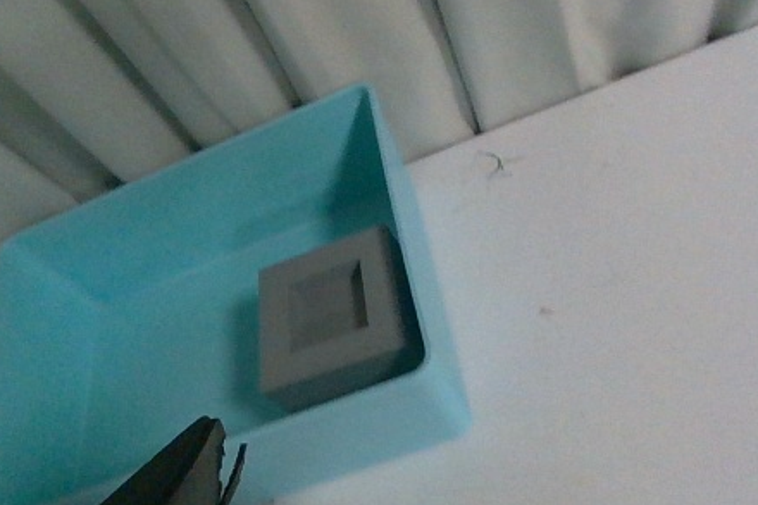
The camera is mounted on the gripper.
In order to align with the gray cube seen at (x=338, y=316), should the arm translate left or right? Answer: Left, I think.
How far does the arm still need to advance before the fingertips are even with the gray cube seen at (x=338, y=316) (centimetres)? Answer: That'd be 26.1 cm.
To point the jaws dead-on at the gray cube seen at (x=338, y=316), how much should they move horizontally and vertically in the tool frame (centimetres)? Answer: You'd move 5.6 cm to the left and 15.7 cm down.
